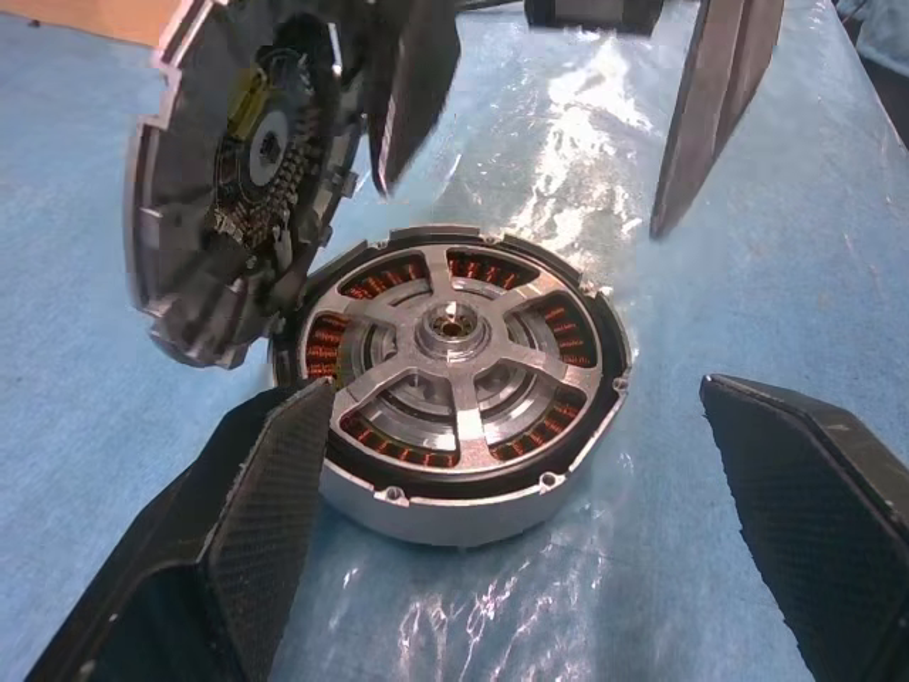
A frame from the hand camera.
Toward the motor housing, the spoked rotor must move in the image in this vertical direction: down.
camera-frame move from the spoked rotor near (x=452, y=348) to the lid near (x=235, y=171): 1.6 in to the left, 1.3 in up and 1.4 in back
The side of the image the motor housing must move toward to reach the lid is the left.
